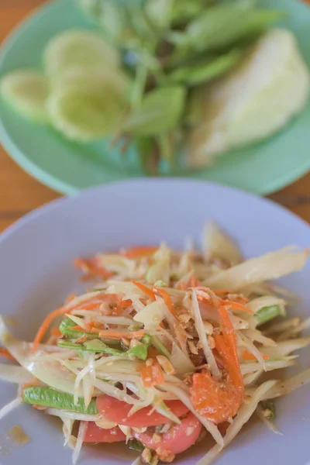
1. What's the physical length of the green vegetable garnish at x=100, y=343?
1) 2.1 centimetres
2) 8.3 centimetres
3) 4.1 centimetres
4) 1.0 centimetres
3) 4.1 centimetres
2. Range to the carrot shred at x=229, y=334?
1) 21.5 centimetres
2) 53.1 centimetres
3) 33.8 centimetres
3) 33.8 centimetres
3. depth from camera for the tomato slice at x=139, y=416
1) 144.2 centimetres
2) 15.6 centimetres
3) 68.8 centimetres
4) 32.8 centimetres
4) 32.8 centimetres
4. What's the grasp width for the green vegetable garnish at x=100, y=343? (in cm)
0.7 centimetres
5. I'd like the real length of the cucumber slice at x=86, y=111, please.
1) 10.5 centimetres
2) 7.4 centimetres
3) 5.3 centimetres
4) 3.7 centimetres
3) 5.3 centimetres
6. Please compute the straight-line distance between the carrot shred at x=229, y=334 and the cucumber slice at x=86, y=111.
1) 93.0 centimetres
2) 21.5 centimetres
3) 44.7 centimetres
2) 21.5 centimetres
